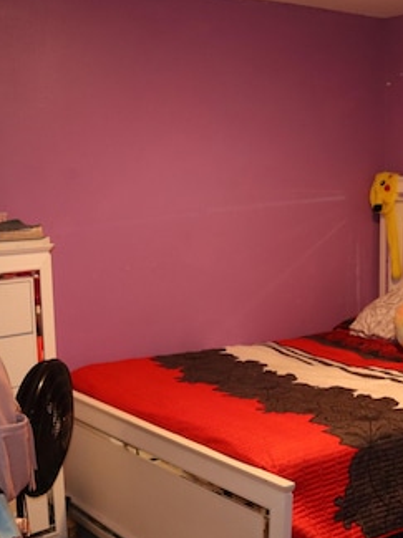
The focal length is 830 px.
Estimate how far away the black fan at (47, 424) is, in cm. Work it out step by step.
Opposite edges: (44, 360), (44, 494)
Actual span ≈ 37.3 cm
Span in the image = 494 - 360 = 134 px
Distance = focal length * actual span / span in the image = 830 * 37.3 / 134 = 231.0 cm
